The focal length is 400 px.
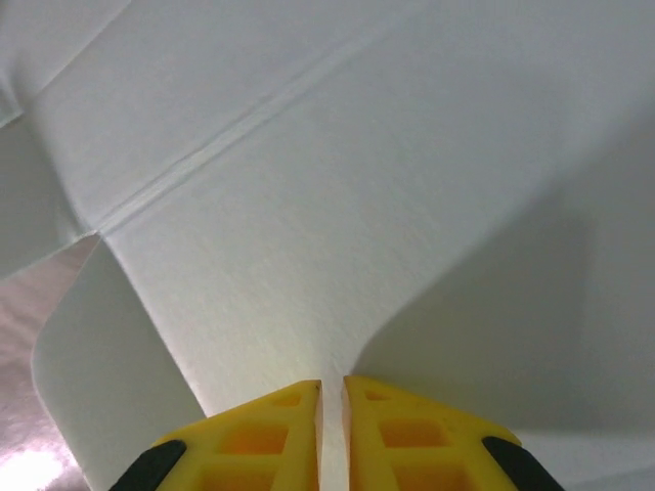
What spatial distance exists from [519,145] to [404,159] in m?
0.022

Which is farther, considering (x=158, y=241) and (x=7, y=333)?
(x=7, y=333)

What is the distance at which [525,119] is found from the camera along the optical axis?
0.246 ft

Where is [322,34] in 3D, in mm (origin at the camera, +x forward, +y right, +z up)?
(83, -1, 44)

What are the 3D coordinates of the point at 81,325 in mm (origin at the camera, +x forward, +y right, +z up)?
(119, -75, -24)

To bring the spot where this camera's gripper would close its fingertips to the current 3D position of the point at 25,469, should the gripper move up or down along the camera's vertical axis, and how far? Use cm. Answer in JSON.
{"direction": "down", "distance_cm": 4.1}

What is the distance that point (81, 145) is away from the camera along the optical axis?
0.105m

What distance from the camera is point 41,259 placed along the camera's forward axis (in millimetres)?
117

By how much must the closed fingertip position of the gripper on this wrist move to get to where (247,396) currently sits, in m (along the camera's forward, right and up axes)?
(0.014, -0.023, -0.005)

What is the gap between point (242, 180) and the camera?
0.304 ft

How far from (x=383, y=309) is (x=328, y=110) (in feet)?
0.147

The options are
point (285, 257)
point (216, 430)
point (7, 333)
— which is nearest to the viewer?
point (216, 430)

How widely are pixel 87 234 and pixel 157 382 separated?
46 millimetres

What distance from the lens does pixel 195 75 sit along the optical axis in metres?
0.093

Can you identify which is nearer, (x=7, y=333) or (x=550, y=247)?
(x=550, y=247)

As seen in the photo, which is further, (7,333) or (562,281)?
(7,333)

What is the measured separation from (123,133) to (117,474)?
106 mm

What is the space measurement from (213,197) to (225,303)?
0.027 metres

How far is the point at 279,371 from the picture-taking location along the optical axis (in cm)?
10.1

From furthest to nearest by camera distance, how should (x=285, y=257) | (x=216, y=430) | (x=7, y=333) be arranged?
1. (x=7, y=333)
2. (x=285, y=257)
3. (x=216, y=430)

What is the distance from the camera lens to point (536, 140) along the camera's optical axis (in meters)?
0.075

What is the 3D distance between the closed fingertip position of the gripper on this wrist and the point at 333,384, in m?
0.004

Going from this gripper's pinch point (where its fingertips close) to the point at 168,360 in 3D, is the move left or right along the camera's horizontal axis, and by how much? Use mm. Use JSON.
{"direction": "left", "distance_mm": 47}

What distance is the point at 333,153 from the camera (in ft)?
0.281

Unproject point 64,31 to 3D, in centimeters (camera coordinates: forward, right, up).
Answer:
(10.2, -6.8, 5.5)

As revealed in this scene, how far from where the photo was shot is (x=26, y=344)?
0.415 ft

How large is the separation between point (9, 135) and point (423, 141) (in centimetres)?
11.5
